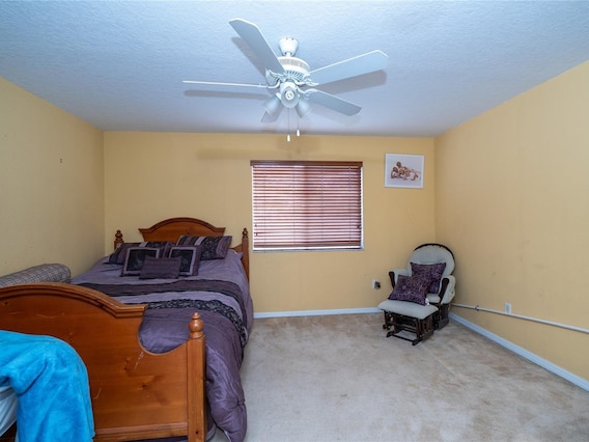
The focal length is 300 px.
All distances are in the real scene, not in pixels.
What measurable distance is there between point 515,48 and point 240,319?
8.73 feet

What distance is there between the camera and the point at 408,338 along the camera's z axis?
312cm

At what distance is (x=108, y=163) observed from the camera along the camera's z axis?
384 centimetres

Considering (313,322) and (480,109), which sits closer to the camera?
(480,109)

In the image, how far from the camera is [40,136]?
2.77 metres

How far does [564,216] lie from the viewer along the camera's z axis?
2.29 metres

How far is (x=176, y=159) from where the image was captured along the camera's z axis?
390 centimetres

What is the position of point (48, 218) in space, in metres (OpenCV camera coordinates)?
(-2.24, -0.02, 2.86)

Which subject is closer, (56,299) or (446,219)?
(56,299)

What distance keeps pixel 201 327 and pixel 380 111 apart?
103 inches

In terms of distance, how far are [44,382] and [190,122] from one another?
299 cm

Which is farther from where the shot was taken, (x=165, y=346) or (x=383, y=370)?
(x=383, y=370)

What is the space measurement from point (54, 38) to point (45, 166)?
1.37 m

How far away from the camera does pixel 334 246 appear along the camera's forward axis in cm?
409

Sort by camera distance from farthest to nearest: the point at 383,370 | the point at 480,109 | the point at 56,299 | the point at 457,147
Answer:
the point at 457,147 → the point at 480,109 → the point at 383,370 → the point at 56,299

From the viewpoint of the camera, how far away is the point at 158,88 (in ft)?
8.38

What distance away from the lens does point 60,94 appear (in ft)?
8.86

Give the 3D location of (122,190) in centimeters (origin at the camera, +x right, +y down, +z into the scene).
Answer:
(-213, -38, 386)

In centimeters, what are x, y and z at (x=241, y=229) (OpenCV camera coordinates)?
(-68, 12, 396)

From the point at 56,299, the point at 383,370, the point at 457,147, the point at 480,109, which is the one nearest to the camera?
the point at 56,299

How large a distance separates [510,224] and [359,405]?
2.18 metres

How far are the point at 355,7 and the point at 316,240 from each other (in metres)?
2.86

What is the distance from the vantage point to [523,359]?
103 inches
